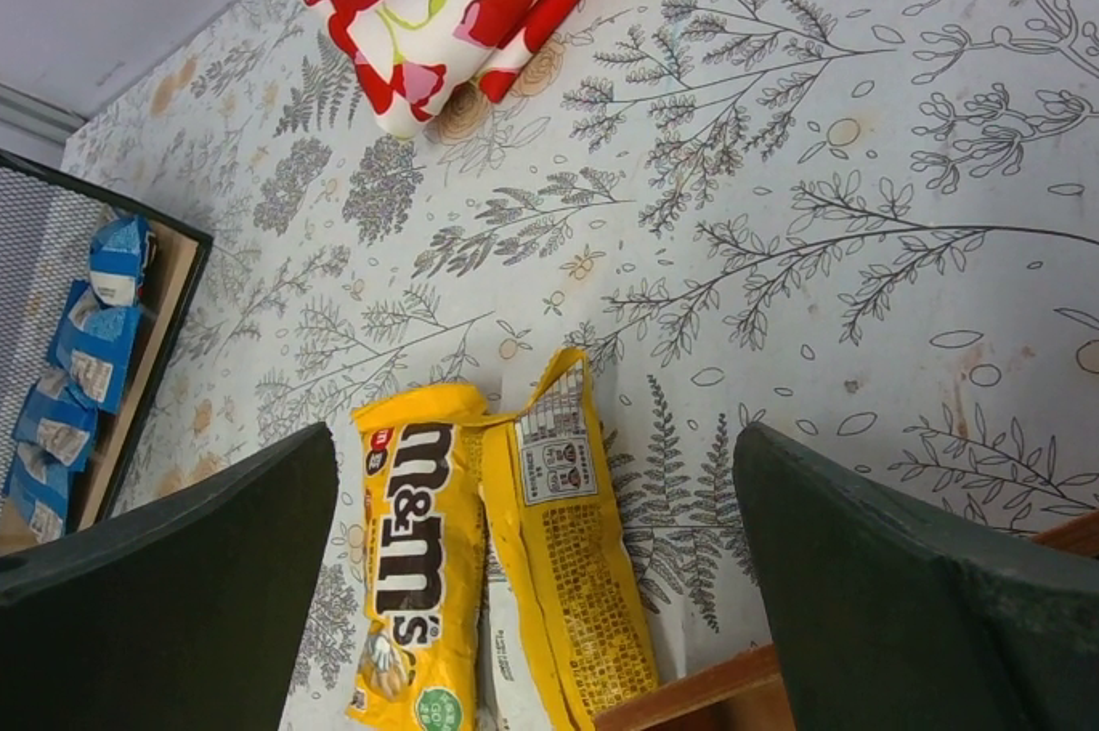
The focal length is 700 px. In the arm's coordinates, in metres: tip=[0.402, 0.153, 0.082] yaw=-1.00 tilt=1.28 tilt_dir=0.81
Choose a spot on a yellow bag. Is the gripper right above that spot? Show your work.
Yellow bag: pixel (547, 481)
Where the gripper would land: (696, 479)
Error right in the image ~ -0.034 m
Error up in the image ~ -0.001 m
Image right, in the arm's axes = (cos(yaw), sin(yaw)) = (cos(-1.00), sin(-1.00)) = (0.540, -0.841)
Image up, in the arm's axes = (-sin(yaw), cos(yaw)) = (0.841, 0.540)
Move = error right * image right + error up * image up = -0.034 * (0.540, -0.841) + (-0.001) * (0.841, 0.540) = (-0.019, 0.028) m
Target = tip + move = (0.402, 0.153) + (-0.019, 0.028) = (0.383, 0.181) m
Distance to move = sqrt((-0.019)**2 + 0.028**2) = 0.034 m
Lined up (within 0.02 m)? 0.034 >= 0.02, so no
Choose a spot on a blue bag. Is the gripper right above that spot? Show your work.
Blue bag: pixel (56, 425)
Where the gripper would land: (696, 479)
Error right in the image ~ -0.415 m
Error up in the image ~ 0.066 m
Image right, in the arm's axes = (cos(yaw), sin(yaw)) = (cos(-1.00), sin(-1.00)) = (0.540, -0.841)
Image up, in the arm's axes = (-sin(yaw), cos(yaw)) = (0.841, 0.540)
Move = error right * image right + error up * image up = -0.415 * (0.540, -0.841) + 0.066 * (0.841, 0.540) = (-0.169, 0.385) m
Target = tip + move = (0.402, 0.153) + (-0.169, 0.385) = (0.233, 0.538) m
Distance to move = sqrt((-0.169)**2 + 0.385**2) = 0.420 m
Lined up (within 0.02 m)? 0.420 >= 0.02, so no
